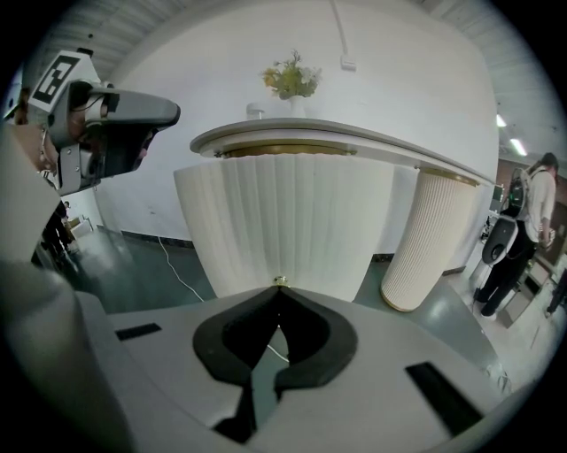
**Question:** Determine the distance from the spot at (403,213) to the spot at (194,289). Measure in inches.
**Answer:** 61.0 inches

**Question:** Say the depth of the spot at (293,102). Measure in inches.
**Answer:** 16.1 inches

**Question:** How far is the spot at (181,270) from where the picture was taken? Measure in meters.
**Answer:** 0.903 meters

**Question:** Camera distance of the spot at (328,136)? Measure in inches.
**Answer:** 7.4 inches

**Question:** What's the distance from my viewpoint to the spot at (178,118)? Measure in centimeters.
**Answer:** 10.9 centimeters

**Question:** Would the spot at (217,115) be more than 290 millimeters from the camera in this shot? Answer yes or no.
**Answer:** Yes

